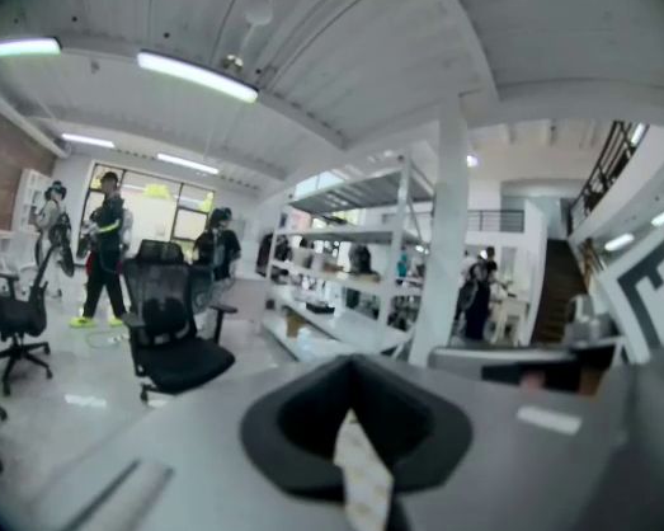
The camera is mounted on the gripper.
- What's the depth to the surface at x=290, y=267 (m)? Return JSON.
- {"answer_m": 2.09}
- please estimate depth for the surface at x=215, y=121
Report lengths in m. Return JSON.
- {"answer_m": 2.16}
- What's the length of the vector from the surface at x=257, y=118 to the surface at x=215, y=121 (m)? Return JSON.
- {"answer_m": 0.70}
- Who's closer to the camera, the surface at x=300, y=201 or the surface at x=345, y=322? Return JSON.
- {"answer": "surface at x=345, y=322"}
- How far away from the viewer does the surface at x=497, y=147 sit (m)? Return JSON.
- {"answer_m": 4.29}
